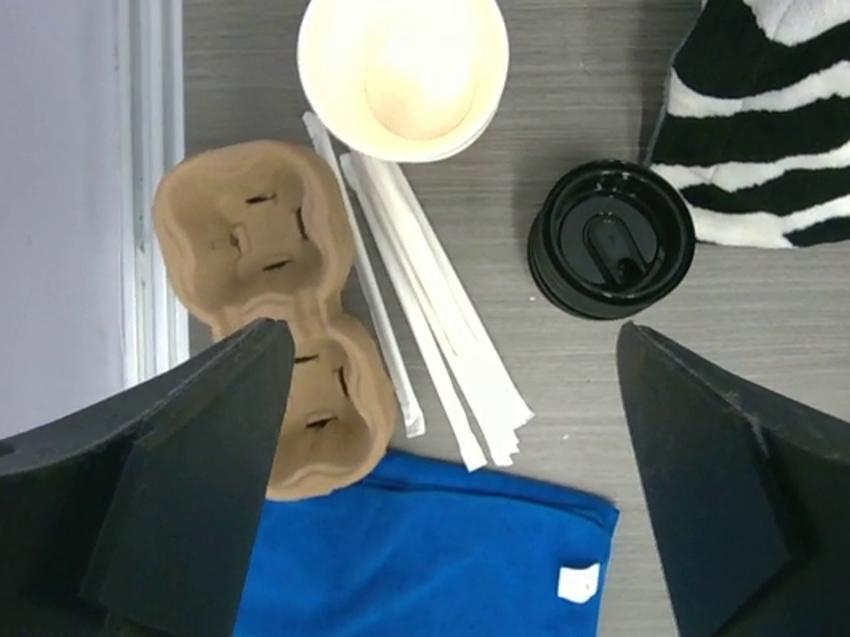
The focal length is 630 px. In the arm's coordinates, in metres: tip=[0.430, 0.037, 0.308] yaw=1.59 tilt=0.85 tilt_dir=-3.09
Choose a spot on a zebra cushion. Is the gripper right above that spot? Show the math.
Zebra cushion: at (820, 124)
Where the gripper would land: (470, 271)
Offset right in the image: about 0.192 m
Offset up in the image: about 0.085 m
Image right, in the arm's axes = (cos(yaw), sin(yaw)) = (cos(1.59), sin(1.59)) = (-0.019, 1.000)
Image up, in the arm's axes = (-sin(yaw), cos(yaw)) = (-1.000, -0.019)
Move = offset right * image right + offset up * image up = 0.192 * (-0.019, 1.000) + 0.085 * (-1.000, -0.019) = (-0.089, 0.190) m
New position = tip + move = (0.430, 0.037) + (-0.089, 0.190) = (0.341, 0.227) m
Distance to move = sqrt((-0.089)^2 + 0.190^2) = 0.210 m
Lined up (within 0.02 m)? 0.210 >= 0.02, so no
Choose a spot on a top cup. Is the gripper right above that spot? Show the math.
Top cup: at (404, 36)
Where the gripper would land: (470, 271)
Offset right in the image: about -0.027 m
Offset up in the image: about 0.113 m
Image right, in the arm's axes = (cos(yaw), sin(yaw)) = (cos(1.59), sin(1.59)) = (-0.019, 1.000)
Image up, in the arm's axes = (-sin(yaw), cos(yaw)) = (-1.000, -0.019)
Move = offset right * image right + offset up * image up = -0.027 * (-0.019, 1.000) + 0.113 * (-1.000, -0.019) = (-0.112, -0.029) m
New position = tip + move = (0.430, 0.037) + (-0.112, -0.029) = (0.318, 0.008) m
Distance to move = sqrt((-0.112)^2 + (-0.029)^2) = 0.116 m
Lined up (within 0.02 m)? 0.116 >= 0.02, so no
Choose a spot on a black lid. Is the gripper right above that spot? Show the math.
Black lid: at (610, 248)
Where the gripper would land: (470, 271)
Offset right in the image: about 0.084 m
Offset up in the image: about 0.017 m
Image right, in the arm's axes = (cos(yaw), sin(yaw)) = (cos(1.59), sin(1.59)) = (-0.019, 1.000)
Image up, in the arm's axes = (-sin(yaw), cos(yaw)) = (-1.000, -0.019)
Move = offset right * image right + offset up * image up = 0.084 * (-0.019, 1.000) + 0.017 * (-1.000, -0.019) = (-0.019, 0.084) m
New position = tip + move = (0.430, 0.037) + (-0.019, 0.084) = (0.411, 0.121) m
Distance to move = sqrt((-0.019)^2 + 0.084^2) = 0.086 m
Lined up (within 0.02 m)? 0.086 >= 0.02, so no
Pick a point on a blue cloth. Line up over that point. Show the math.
Blue cloth: at (428, 549)
Where the gripper would land: (470, 271)
Offset right in the image: about -0.029 m
Offset up in the image: about -0.194 m
Image right, in the arm's axes = (cos(yaw), sin(yaw)) = (cos(1.59), sin(1.59)) = (-0.019, 1.000)
Image up, in the arm's axes = (-sin(yaw), cos(yaw)) = (-1.000, -0.019)
Move = offset right * image right + offset up * image up = -0.029 * (-0.019, 1.000) + (-0.194) * (-1.000, -0.019) = (0.195, -0.025) m
New position = tip + move = (0.430, 0.037) + (0.195, -0.025) = (0.625, 0.012) m
Distance to move = sqrt(0.195^2 + (-0.025)^2) = 0.197 m
Lined up before moving (within 0.02 m)? 0.197 >= 0.02, so no
